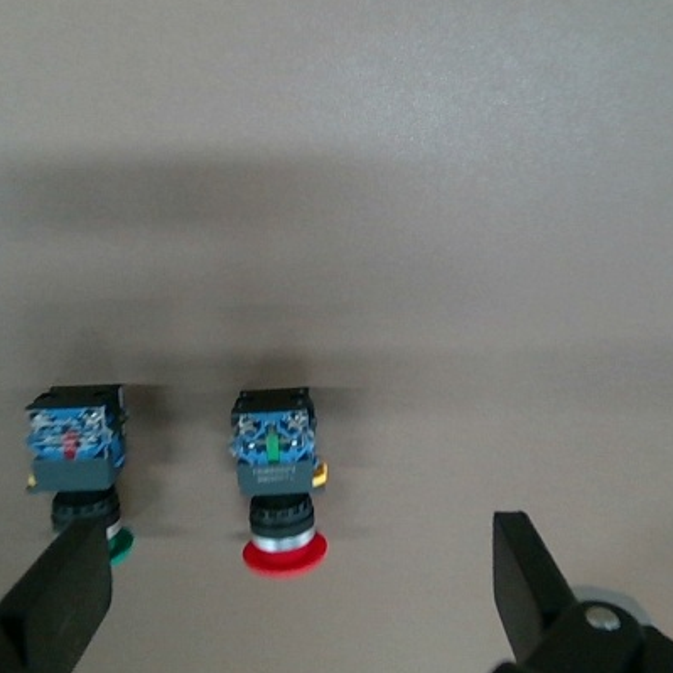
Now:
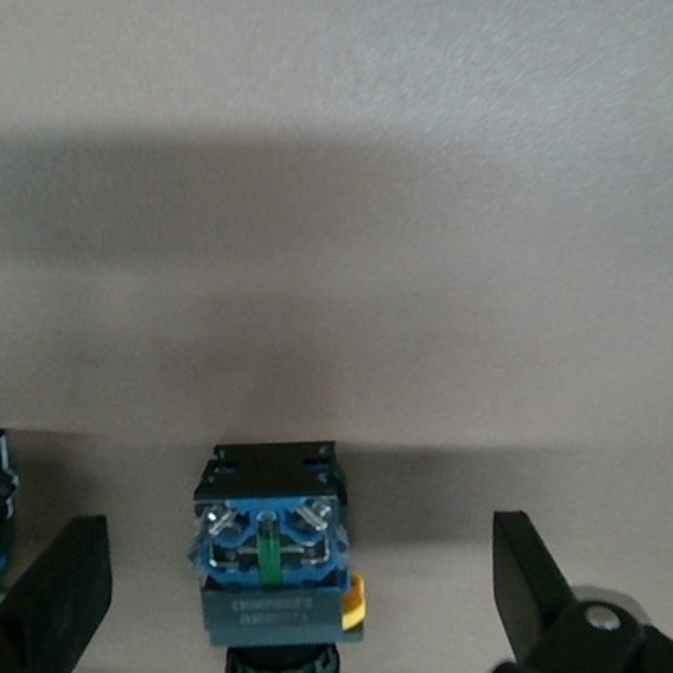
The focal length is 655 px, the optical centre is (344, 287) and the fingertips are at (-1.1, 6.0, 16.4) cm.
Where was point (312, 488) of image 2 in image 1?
[295, 407]
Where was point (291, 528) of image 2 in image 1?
[283, 429]
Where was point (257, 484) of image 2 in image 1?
[264, 407]
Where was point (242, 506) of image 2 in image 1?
[256, 417]
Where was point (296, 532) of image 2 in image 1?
[286, 431]
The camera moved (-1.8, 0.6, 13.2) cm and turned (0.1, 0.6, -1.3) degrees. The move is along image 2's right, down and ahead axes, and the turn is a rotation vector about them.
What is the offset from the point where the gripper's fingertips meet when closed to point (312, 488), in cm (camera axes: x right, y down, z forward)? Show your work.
Match in image 1: (295, 407)
Lens distortion: small
With the camera's turn undone = (295, 407) rotated by (-0.1, -0.6, 1.3) degrees = (285, 407)
Disparity in y = 407 - 488 = -81 px
Pixels from centre = 407 - 287 = 120 px
Depth = (focal length * move down - pixels from centre * move ahead) / disparity = (655 * 0.6 - 120 * 13.2) / (-81) = (393 - 1584) / (-81) = -1191 / (-81) = 14.7 cm
Right of the camera = (x - centre x) * depth / focal length = (312 - 344) * 14.7 / 655 = -0.7 cm
Down from the camera = (y - centre y) * depth / focal length = (488 - 287) * 14.7 / 655 = 4.5 cm
From the fingertips = (right, down, depth) - fingertips = (-0.7, 4.5, 14.7) - (-1.1, 6.0, 16.4) = (0.4, -1.5, -1.7) cm
Would the fingertips close on that exact spot? maybe
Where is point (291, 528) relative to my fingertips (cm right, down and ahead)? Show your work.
Match in image 1: (283, 429)
Lens distortion: small
With the camera's turn undone = (283, 429) rotated by (-0.1, -0.6, 1.3) degrees = (273, 429)
Disparity in y = 429 - 528 = -99 px
Pixels from centre = 429 - 287 = 142 px
Depth = (focal length * move down - pixels from centre * move ahead) / disparity = (655 * 0.6 - 142 * 13.2) / (-99) = (393 - 1874.4) / (-99) = -1481.4 / (-99) = 15.0 cm
Right of the camera = (x - centre x) * depth / focal length = (291 - 344) * 15.0 / 655 = -1.2 cm
Down from the camera = (y - centre y) * depth / focal length = (528 - 287) * 15.0 / 655 = 5.5 cm
From the fingertips = (right, down, depth) - fingertips = (-1.2, 5.5, 15.0) - (-1.1, 6.0, 16.4) = (-0.1, -0.5, -1.4) cm
Would the fingertips close on that exact spot? yes
